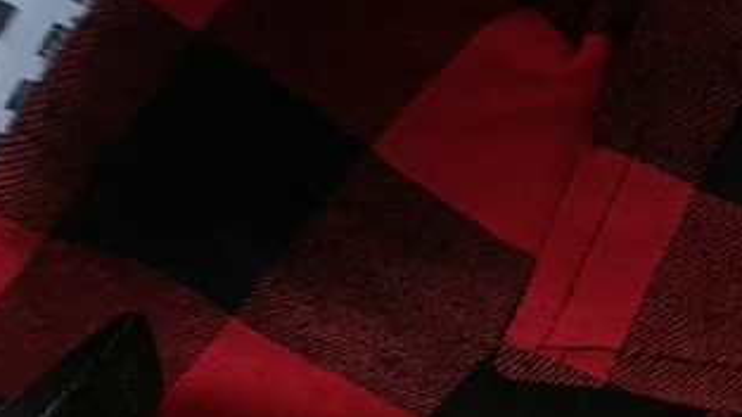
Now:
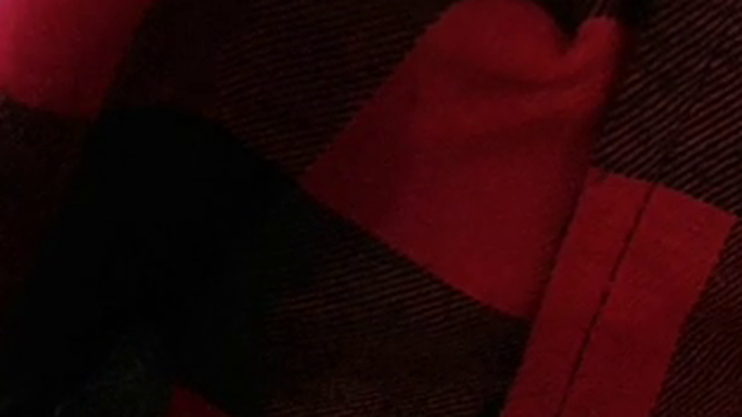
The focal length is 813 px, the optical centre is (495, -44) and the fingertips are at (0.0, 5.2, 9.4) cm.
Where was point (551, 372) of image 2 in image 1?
[549, 296]
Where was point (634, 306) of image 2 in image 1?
[614, 253]
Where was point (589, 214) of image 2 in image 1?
[582, 178]
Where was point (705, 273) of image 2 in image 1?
[670, 231]
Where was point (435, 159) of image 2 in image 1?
[473, 133]
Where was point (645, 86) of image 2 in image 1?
[626, 85]
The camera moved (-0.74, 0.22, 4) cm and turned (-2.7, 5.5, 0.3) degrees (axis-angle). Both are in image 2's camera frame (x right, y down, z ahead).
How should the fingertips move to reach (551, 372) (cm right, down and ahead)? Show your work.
Same point in image 1: (549, 296)
Lens distortion: noticeable, but triangulation still works here
Corrected for the turn = (549, 296) rotated by (2.7, -5.5, -0.3) degrees = (472, 251)
Parallax in y = 251 - 372 = -121 px
Pixels from centre = 251 - (-44) = 295 px
Depth = (focal length * move down - pixels from centre * move ahead) / parallax = (813 * 0.22 - 295 * 4) / (-121) = (178.86 - 1180) / (-121) = -1001.14 / (-121) = 8.3 cm
Right of the camera ~ 0.6 cm
Down from the camera ~ 4.6 cm
From the fingertips = (right, down, depth) - fingertips = (0.6, 4.6, 8.3) - (0.0, 5.2, 9.4) = (0.6, -0.6, -1.1) cm
Would closing now pinch that exact spot? yes
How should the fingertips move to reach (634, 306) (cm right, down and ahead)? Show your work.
Same point in image 1: (614, 253)
Lens distortion: noticeable, but triangulation still works here
Corrected for the turn = (614, 253) rotated by (2.7, -5.5, -0.3) degrees = (535, 207)
Parallax in x = 535 - 634 = -99 px
Pixels from centre = 535 - 495 = 40 px
Depth = (focal length * move right - pixels from centre * move ahead) / parallax = (813 * (-0.74) - 40 * 4) / (-99) = (-601.62 - 160) / (-99) = -761.62 / (-99) = 7.7 cm
Right of the camera ~ 1.4 cm
Down from the camera ~ 3.6 cm
From the fingertips = (right, down, depth) - fingertips = (1.4, 3.6, 7.7) - (0.0, 5.2, 9.4) = (1.4, -1.6, -1.7) cm
Would closing now pinch that exact spot? no
